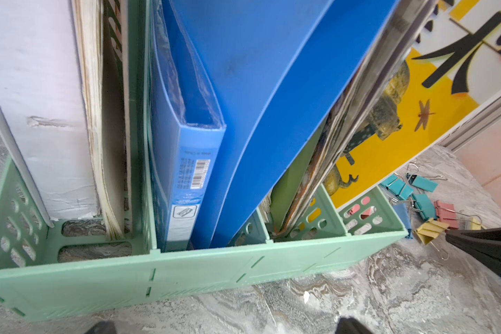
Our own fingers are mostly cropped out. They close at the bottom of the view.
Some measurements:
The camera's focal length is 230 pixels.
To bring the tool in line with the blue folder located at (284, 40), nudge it right.
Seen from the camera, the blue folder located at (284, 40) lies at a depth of 7.3 cm.
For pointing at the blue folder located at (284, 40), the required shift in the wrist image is up.
